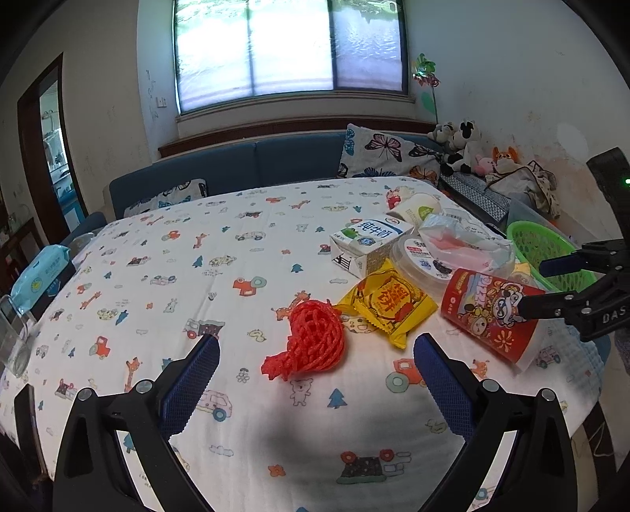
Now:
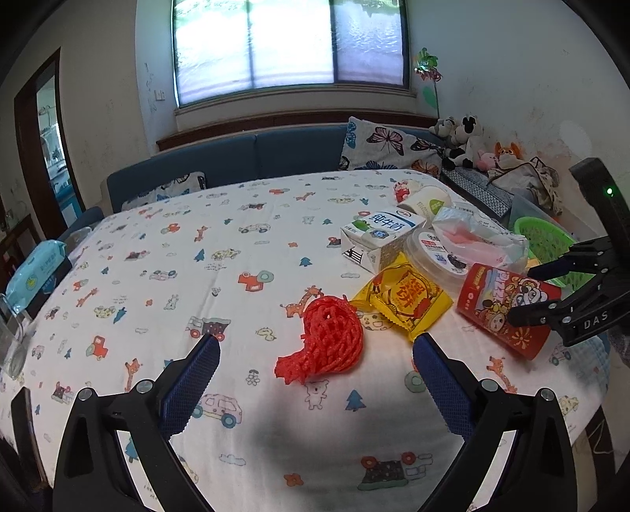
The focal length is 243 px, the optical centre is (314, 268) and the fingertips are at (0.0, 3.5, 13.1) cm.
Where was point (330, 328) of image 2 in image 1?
[311, 330]
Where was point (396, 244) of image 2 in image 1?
[382, 251]
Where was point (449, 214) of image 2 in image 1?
[435, 220]
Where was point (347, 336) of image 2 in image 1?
[328, 337]
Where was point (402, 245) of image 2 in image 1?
[389, 251]
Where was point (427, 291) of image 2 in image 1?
[411, 296]
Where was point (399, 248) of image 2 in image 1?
[386, 254]
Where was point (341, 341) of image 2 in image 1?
[322, 341]
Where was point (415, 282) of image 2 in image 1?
[398, 287]
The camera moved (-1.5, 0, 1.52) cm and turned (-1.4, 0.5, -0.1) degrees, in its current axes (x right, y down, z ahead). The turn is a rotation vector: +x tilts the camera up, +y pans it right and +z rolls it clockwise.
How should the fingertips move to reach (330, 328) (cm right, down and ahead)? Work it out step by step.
Same point in image 1: (311, 330)
Lens distortion: small
With the camera's turn undone = (311, 330) rotated by (1.4, -0.5, 0.1) degrees = (309, 324)
Parallax in x = 309 - 330 = -21 px
Pixels from centre = 309 - 314 = -5 px
Depth = (focal length * move right - pixels from centre * move ahead) / parallax = (243 * (-1.5) - (-5) * 1.52) / (-21) = (-364.5 - (-7.6)) / (-21) = -356.9 / (-21) = 17.0 cm
Right of the camera ≈ 1.2 cm
Down from the camera ≈ 4.4 cm
Offset = (right, down, depth) - fingertips = (1.2, 4.4, 17.0) - (0.0, 3.5, 13.1) = (1.2, 0.9, 3.9) cm
Between the fingers? no
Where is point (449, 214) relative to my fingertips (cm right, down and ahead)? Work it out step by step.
Same point in image 1: (435, 220)
Lens distortion: too large to triangulate
Depth by eye ≈ 25.6 cm
Right of the camera ≈ 16.4 cm
Down from the camera ≈ -6.5 cm
Offset = (right, down, depth) - fingertips = (16.4, -6.5, 25.6) - (0.0, 3.5, 13.1) = (16.4, -10.0, 12.5) cm
Between the fingers? no
